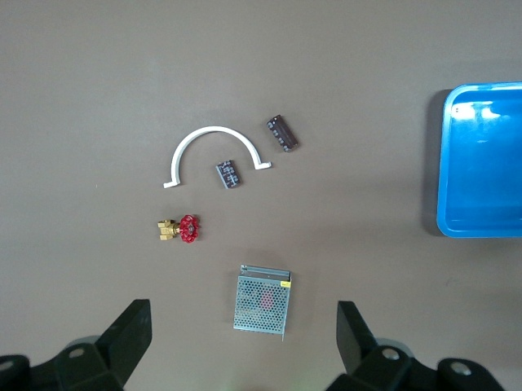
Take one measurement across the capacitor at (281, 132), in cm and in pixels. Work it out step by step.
Real size ≈ 6.5 cm
Endpoints: (272, 118), (293, 149)
Size in the image = √((293 - 272)² + (149 - 118)²) = 37 px
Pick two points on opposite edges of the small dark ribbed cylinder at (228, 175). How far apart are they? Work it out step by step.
Real size ≈ 4.8 cm
Endpoints: (223, 162), (233, 187)
Size in the image = √((233 - 223)² + (187 - 162)²) = 27 px
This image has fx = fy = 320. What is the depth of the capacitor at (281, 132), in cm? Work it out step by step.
Depth = focal length · real size / size in the image = 320 · 6.5 / 37 = 56.2 cm
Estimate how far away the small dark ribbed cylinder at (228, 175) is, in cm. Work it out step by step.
Depth = focal length · real size / size in the image = 320 · 4.8 / 27 = 56.9 cm
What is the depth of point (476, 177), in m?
0.568
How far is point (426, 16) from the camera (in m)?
0.530
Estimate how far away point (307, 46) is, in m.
0.548
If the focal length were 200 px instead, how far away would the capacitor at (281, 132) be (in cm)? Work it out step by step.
Depth = focal length · real size / size in the image = 200 · 6.5 / 37 = 35.1 cm
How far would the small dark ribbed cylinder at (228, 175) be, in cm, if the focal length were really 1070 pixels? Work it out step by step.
Depth = focal length · real size / size in the image = 1070 · 4.8 / 27 = 190.2 cm
